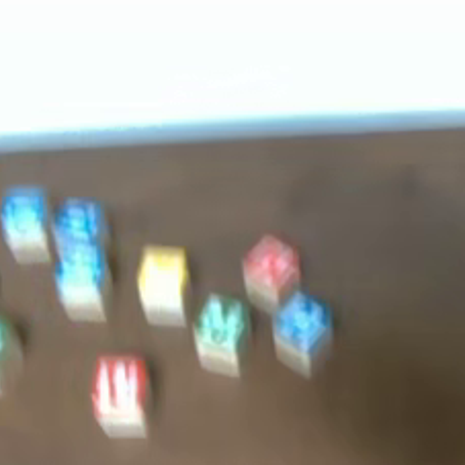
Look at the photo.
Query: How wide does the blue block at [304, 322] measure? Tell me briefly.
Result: My estimate is 3 centimeters.
